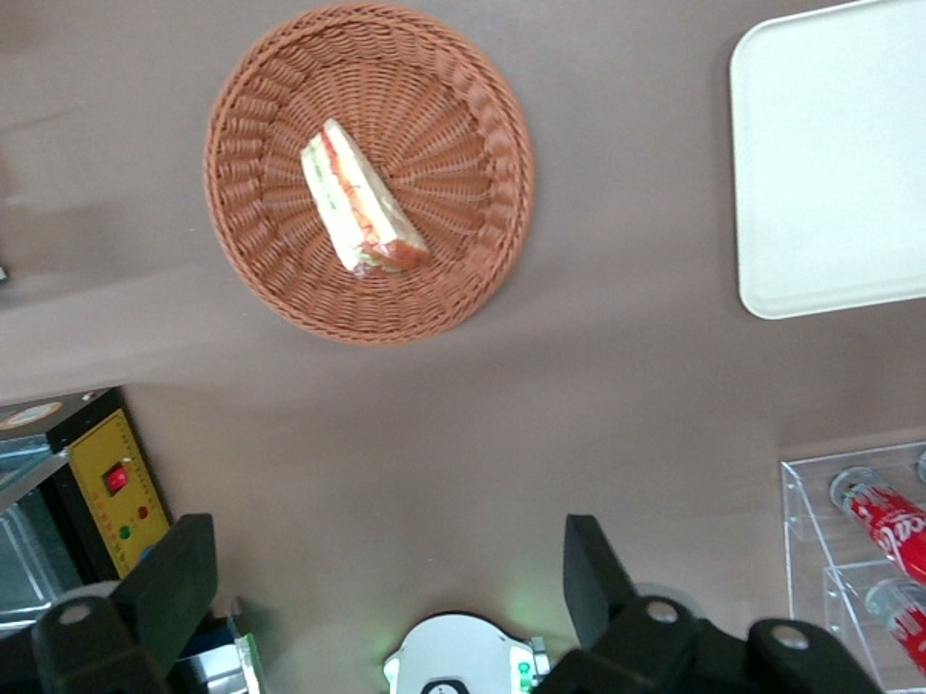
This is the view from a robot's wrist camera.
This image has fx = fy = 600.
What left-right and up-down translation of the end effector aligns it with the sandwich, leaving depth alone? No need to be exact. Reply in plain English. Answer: Translate 5 centimetres left and 10 centimetres up.
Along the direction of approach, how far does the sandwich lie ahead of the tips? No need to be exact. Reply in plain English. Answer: Something like 35 centimetres.
